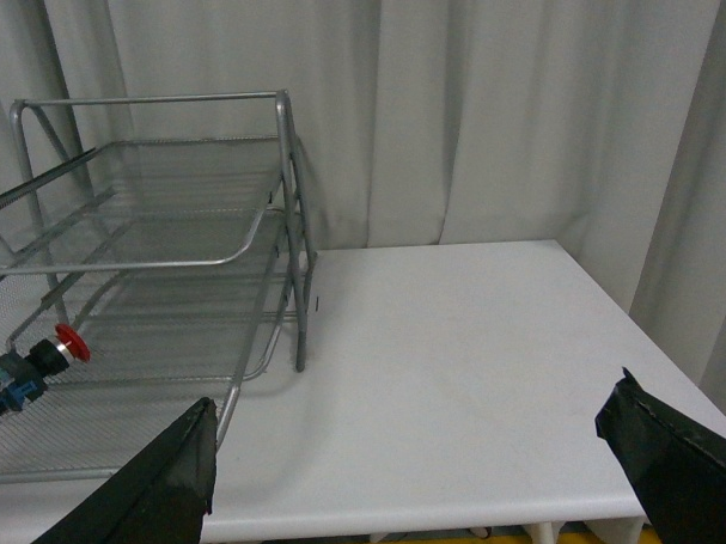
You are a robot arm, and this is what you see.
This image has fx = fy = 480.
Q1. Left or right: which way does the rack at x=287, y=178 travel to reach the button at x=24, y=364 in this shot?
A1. Left

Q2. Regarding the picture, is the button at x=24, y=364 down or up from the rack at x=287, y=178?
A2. Down

